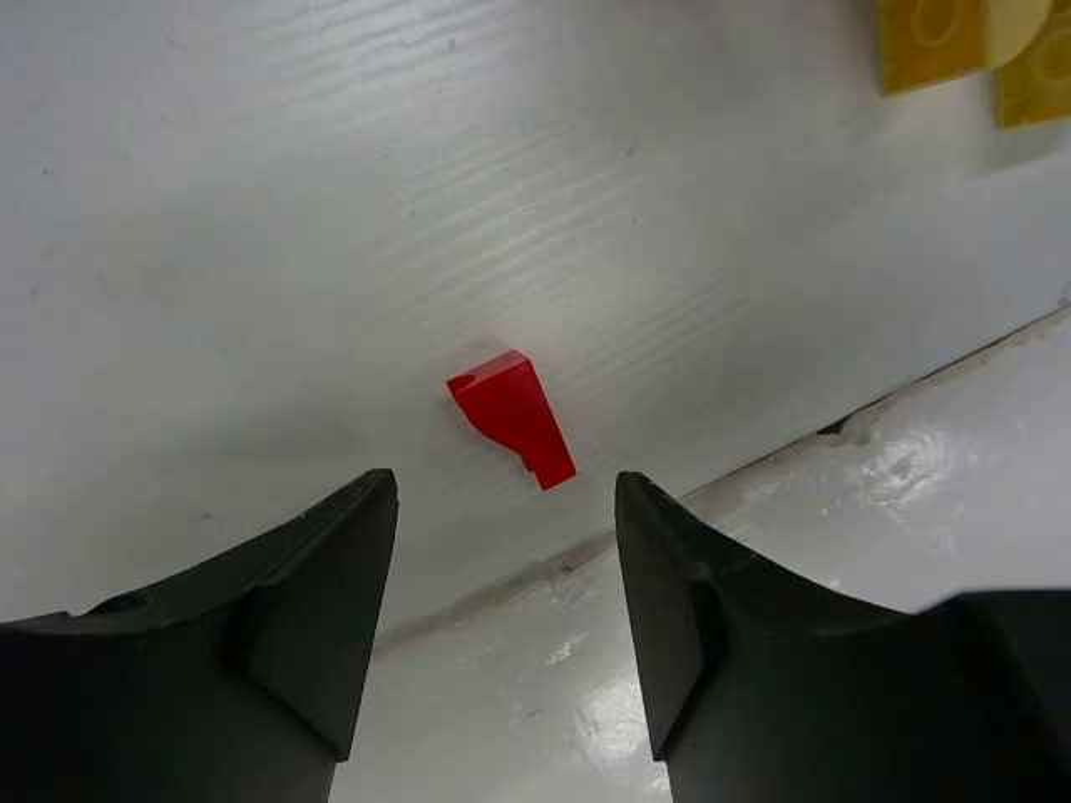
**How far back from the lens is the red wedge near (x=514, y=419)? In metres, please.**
0.153 metres.

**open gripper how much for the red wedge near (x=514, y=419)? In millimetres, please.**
16 millimetres.

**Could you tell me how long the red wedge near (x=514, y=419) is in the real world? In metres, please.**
0.034 metres.

